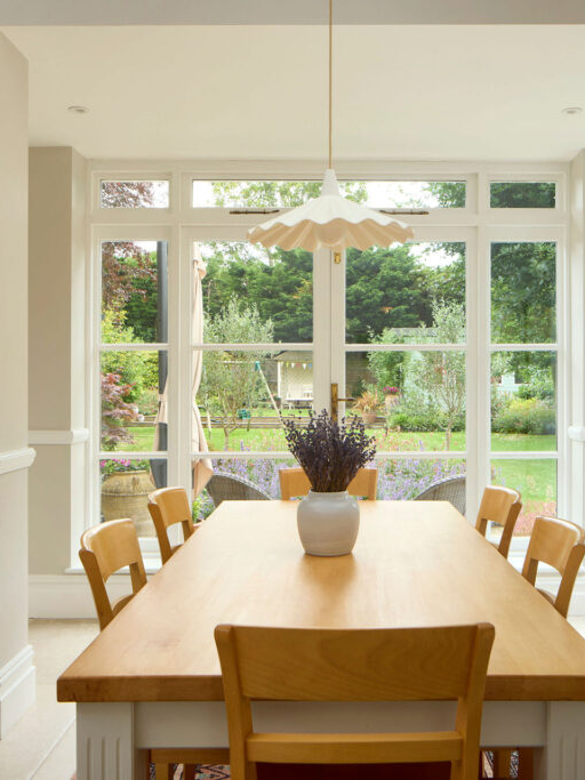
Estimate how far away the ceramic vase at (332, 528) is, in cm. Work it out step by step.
Edge pixels: (328, 492), (328, 557)
Real span: about 18.8 cm
Span in pixels = 557 - 492 = 65 px
Focal length: about 730 px
Distance from the camera = focal length * real span / span in pixels = 730 * 18.8 / 65 = 211.1 cm
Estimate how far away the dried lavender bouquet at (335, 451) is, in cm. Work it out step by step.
Edge pixels: (287, 447), (376, 447)
Real span: about 25.5 cm
Span in pixels = 376 - 287 = 89 px
Distance from the camera = focal length * real span / span in pixels = 730 * 25.5 / 89 = 209.2 cm
